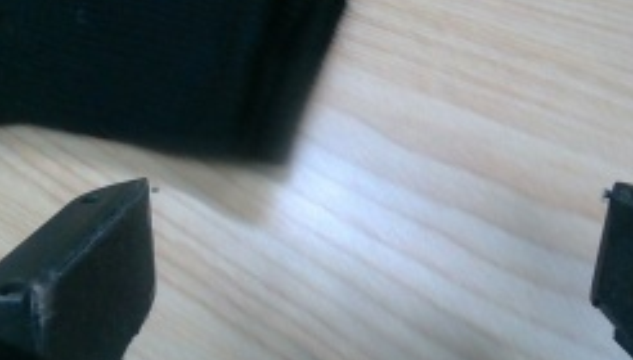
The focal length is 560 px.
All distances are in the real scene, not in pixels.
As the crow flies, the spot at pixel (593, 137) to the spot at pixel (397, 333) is 77mm.
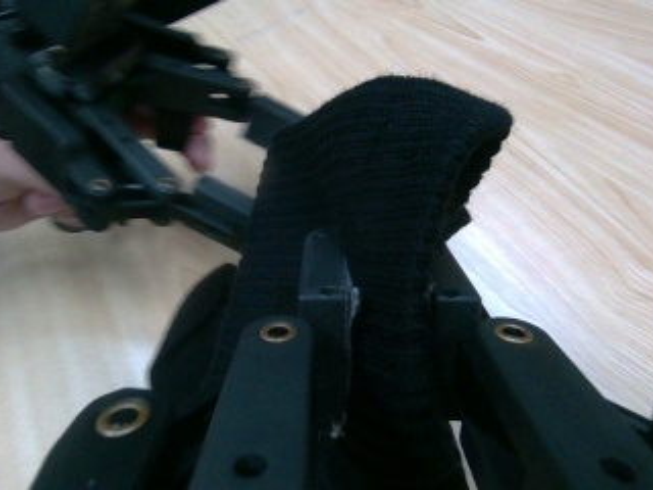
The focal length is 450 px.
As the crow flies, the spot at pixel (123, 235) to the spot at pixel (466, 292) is 257mm.
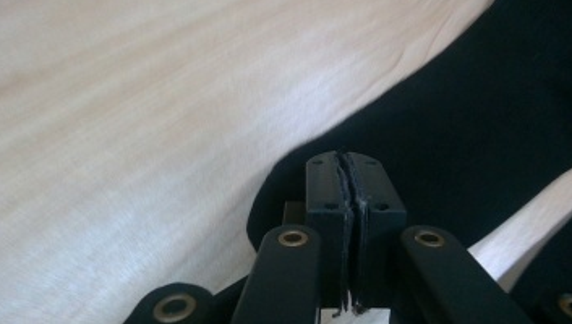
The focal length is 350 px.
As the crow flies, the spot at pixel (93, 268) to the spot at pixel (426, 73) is 158mm.
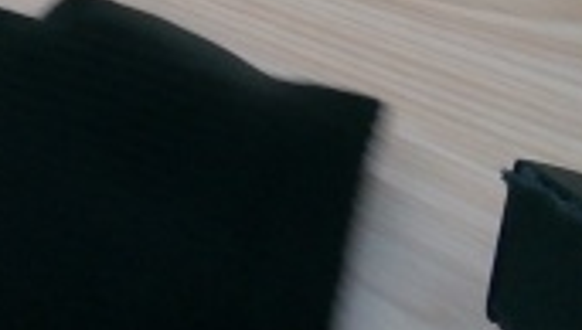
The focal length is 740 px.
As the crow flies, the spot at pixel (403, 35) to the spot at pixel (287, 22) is 29mm.
